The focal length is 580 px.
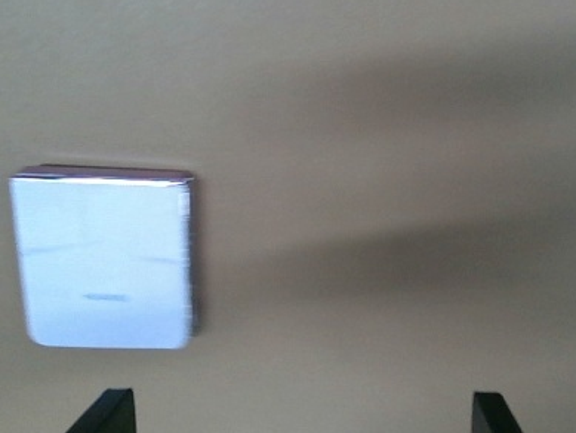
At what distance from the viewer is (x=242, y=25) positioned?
245 mm

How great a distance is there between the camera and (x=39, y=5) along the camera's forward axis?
0.818 ft

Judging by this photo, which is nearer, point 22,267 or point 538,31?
point 538,31

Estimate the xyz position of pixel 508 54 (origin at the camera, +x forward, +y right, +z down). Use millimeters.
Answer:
(240, 97, -71)

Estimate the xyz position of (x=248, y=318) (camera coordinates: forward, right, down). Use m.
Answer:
(0.293, -0.019, 0.051)

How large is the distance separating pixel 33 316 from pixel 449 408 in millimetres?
212

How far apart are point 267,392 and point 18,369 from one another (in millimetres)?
128

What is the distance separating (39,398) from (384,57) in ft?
0.81

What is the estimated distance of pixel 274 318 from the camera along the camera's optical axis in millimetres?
292

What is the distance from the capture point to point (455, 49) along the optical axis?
9.51 inches

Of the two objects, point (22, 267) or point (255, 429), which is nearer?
point (22, 267)

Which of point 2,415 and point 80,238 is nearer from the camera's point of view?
point 80,238

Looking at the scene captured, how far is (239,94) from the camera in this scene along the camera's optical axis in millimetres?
255

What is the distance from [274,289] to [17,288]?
0.413 feet

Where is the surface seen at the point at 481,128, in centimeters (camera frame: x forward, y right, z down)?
(25.2, 8.8, -4.0)

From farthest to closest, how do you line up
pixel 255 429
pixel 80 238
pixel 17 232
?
pixel 255 429 > pixel 17 232 > pixel 80 238

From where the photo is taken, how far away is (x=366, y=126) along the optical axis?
0.840 ft

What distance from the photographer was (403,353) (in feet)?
0.96

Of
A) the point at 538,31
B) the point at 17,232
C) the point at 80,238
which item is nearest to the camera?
the point at 538,31

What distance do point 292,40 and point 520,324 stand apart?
0.588ft

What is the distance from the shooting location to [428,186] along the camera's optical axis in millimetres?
263

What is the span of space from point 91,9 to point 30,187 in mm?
80

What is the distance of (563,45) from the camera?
0.777 feet
